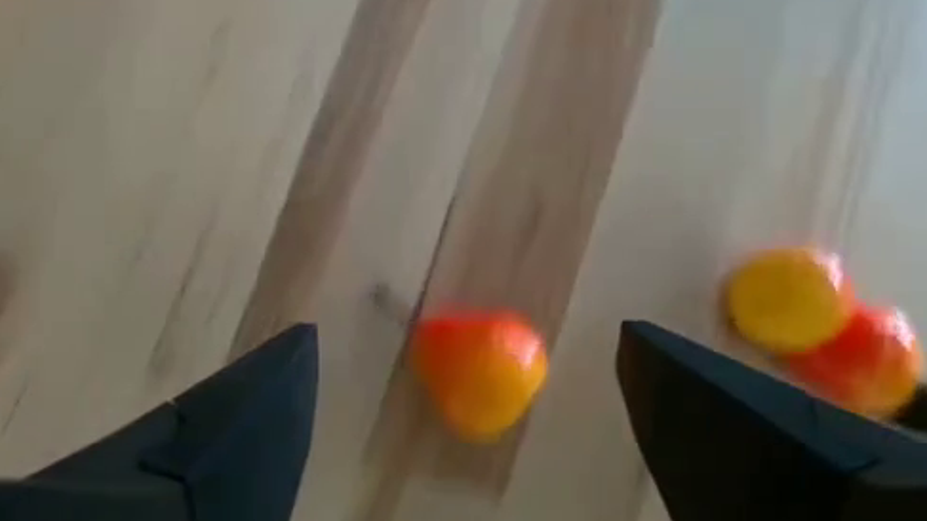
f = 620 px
the orange-red fruit at 863,369 in-plane end effector correction:
Right: 11.5 centimetres; down: 4.1 centimetres
